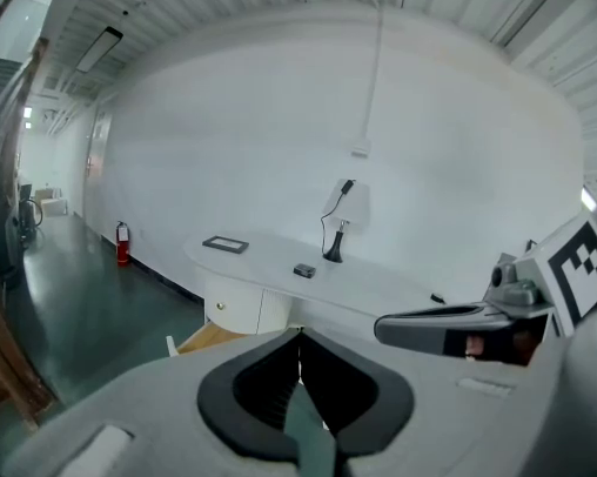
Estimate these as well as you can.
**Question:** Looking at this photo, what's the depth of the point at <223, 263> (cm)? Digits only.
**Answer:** 54.1

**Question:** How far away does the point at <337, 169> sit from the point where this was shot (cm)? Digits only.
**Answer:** 92.6

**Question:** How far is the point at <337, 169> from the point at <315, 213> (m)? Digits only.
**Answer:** 0.272

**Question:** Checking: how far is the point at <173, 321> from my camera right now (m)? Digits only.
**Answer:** 1.086

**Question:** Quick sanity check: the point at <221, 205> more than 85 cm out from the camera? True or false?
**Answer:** true

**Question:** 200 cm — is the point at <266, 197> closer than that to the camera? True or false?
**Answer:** true

